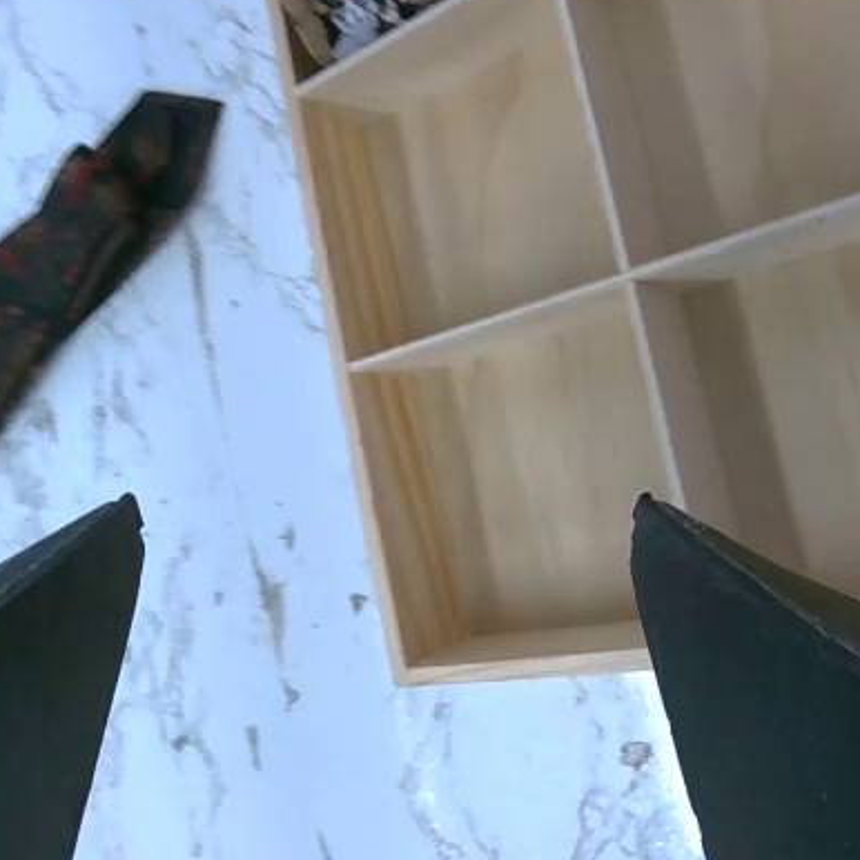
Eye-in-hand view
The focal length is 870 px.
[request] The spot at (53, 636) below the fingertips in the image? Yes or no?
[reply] yes
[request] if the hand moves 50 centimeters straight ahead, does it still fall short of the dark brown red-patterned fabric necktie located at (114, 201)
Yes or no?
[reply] no
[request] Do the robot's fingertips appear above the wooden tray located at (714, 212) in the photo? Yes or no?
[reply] no
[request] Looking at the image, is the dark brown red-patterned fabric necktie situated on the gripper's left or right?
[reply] left
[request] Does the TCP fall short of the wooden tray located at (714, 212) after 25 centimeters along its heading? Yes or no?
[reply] no
